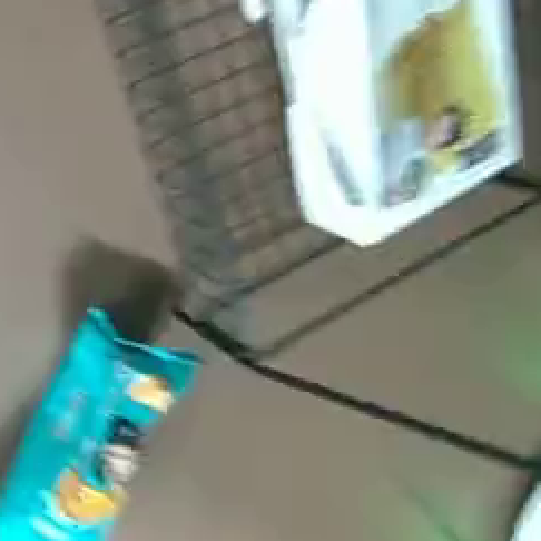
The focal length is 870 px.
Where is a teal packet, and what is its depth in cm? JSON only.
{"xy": [114, 388], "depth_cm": 34.8}
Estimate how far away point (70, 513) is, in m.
0.35
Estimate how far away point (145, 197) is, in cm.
36.6
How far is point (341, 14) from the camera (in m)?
0.31
